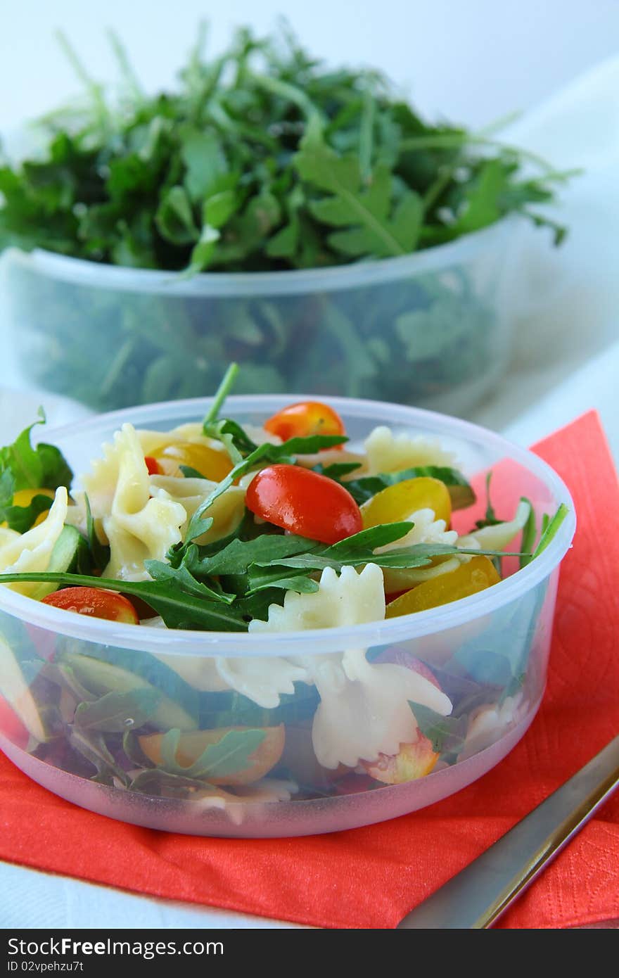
> If I drew a straight line from the farfalle pasta piece at pixel (349, 675) to the cucumber slice at pixel (136, 677), how long would it be in centimetres?
4.8 centimetres
> Could you work out the distance between the yellow cherry tomato at pixel (446, 588) and the arugula leaf at pixel (254, 461) in centimetres?
6.9 centimetres
> Estimate the camera's range to the cucumber slice at pixel (136, 677). Report lengths in centimetres.
36.0 centimetres
> The farfalle pasta piece at pixel (349, 675) — real length in centimetres?
4.2 centimetres
> Estimate the actual length of the cucumber slice at pixel (136, 677). Report lengths in centimetres.
3.3 centimetres
> Sanity check: how long is the yellow cherry tomato at pixel (446, 588) really in centimetres?
2.8 centimetres
